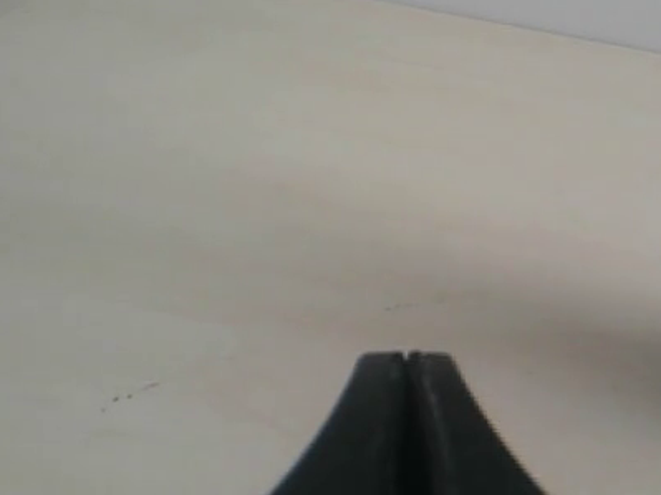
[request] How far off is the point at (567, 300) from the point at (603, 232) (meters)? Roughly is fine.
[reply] 0.07
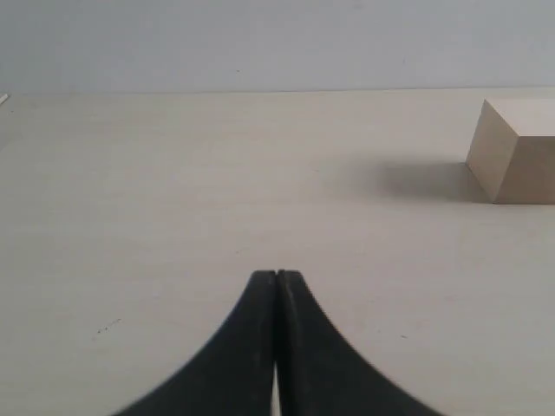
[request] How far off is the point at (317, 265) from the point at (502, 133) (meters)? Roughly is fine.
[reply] 0.23
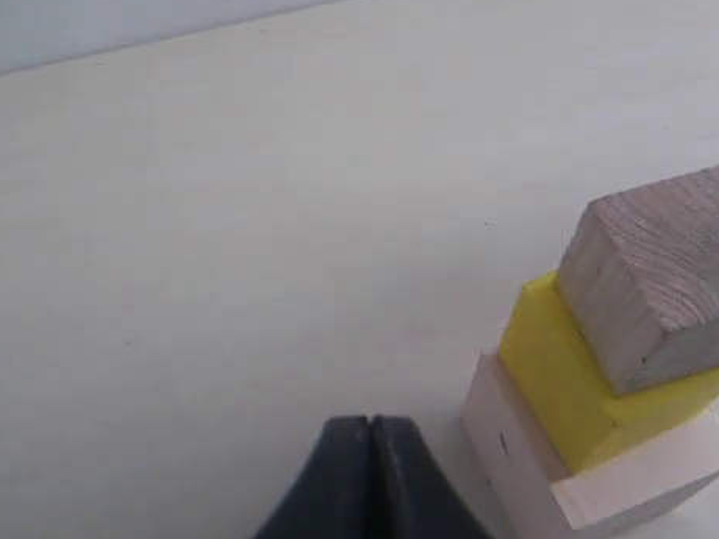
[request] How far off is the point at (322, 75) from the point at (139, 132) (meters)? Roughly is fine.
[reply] 0.13
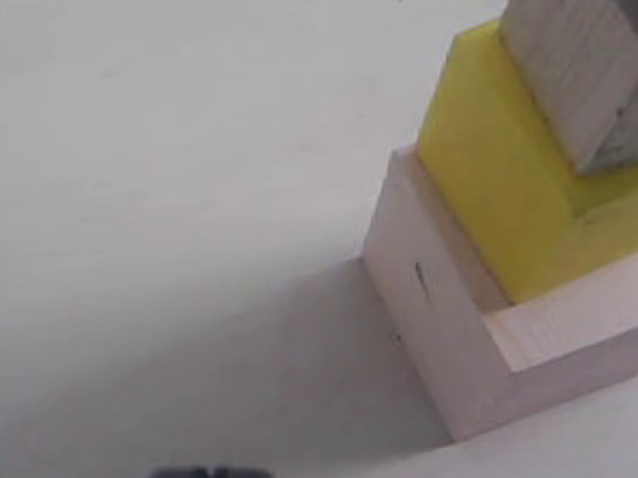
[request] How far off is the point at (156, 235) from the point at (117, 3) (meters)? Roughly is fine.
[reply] 0.12
